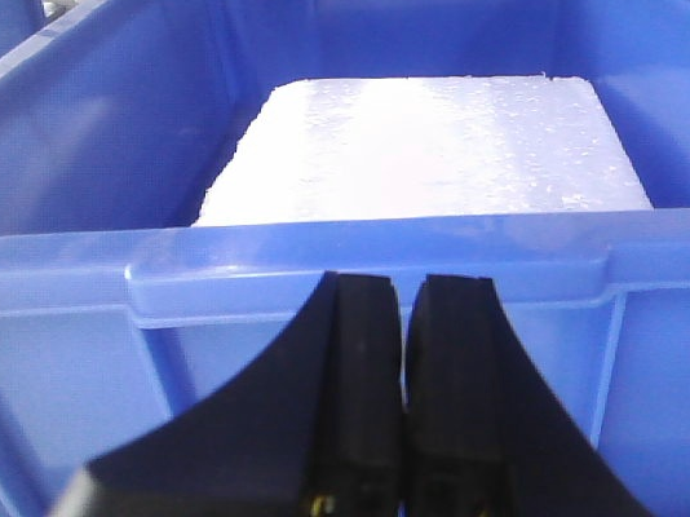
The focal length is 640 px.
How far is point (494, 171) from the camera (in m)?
0.371
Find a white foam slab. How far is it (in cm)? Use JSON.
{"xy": [428, 149], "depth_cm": 40.0}
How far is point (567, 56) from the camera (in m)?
0.557
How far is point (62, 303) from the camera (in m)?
0.171
